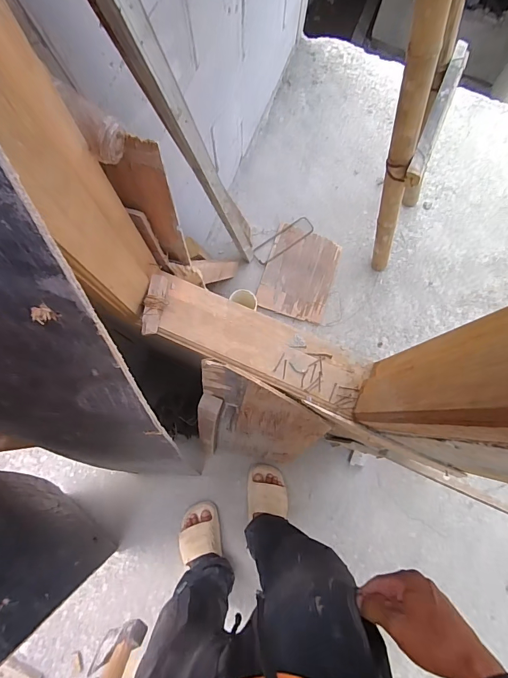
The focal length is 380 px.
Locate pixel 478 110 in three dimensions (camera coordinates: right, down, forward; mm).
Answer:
(967, -983, 1637)

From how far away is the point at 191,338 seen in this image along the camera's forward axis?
633mm

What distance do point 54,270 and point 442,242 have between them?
5.169 feet

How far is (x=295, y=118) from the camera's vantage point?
1.570 m

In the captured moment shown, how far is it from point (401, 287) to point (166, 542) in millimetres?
1212

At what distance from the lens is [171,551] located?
1222 millimetres

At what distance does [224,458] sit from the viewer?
1.278 meters

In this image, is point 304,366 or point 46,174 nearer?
point 46,174

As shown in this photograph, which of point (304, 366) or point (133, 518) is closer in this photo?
point (304, 366)

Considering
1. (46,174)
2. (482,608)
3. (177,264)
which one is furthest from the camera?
(482,608)

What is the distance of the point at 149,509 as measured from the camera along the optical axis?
124.8 cm

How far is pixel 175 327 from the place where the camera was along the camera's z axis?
0.633 metres

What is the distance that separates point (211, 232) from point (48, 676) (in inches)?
59.69

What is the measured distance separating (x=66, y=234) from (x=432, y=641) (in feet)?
1.720

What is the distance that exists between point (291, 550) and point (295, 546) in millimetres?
11

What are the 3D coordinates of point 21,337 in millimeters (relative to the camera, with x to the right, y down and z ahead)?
(-178, -1, 291)

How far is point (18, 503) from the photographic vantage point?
63.9cm

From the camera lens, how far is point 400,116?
2.657ft

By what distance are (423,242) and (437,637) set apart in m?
1.391

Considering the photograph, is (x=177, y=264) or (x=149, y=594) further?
(x=149, y=594)

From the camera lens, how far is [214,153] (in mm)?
1124

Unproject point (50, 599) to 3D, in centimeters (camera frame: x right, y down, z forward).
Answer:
(-24.3, 31.2, 45.5)

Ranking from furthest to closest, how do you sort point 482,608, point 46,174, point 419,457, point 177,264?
1. point 482,608
2. point 177,264
3. point 419,457
4. point 46,174
